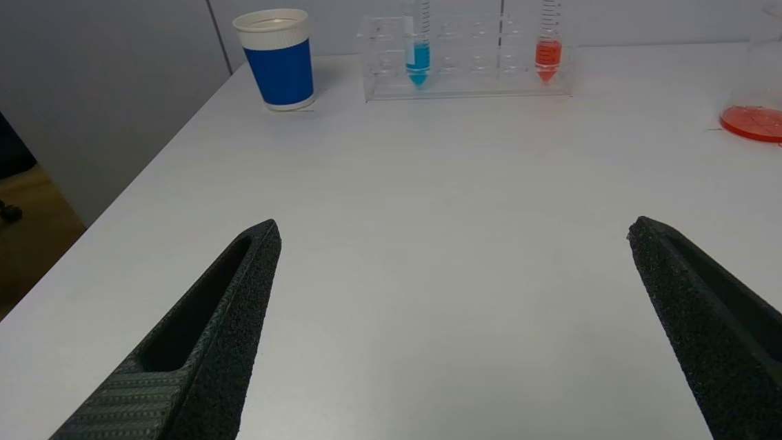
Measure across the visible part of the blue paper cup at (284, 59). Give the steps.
True size: about 6.6 cm
Endpoints: (249, 62), (310, 57)
Size in pixels = sqrt((310 - 249)^2 + (62 - 57)^2) = 61 px
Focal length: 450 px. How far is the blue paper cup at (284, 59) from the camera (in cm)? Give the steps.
Distance from the camera = focal length * true size / size in pixels = 450 * 6.6 / 61 = 48.7 cm
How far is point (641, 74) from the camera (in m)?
0.563
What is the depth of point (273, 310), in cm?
29.0
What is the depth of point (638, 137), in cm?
44.2
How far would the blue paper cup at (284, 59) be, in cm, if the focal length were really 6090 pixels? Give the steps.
Distance from the camera = focal length * true size / size in pixels = 6090 * 6.6 / 61 = 658.9 cm
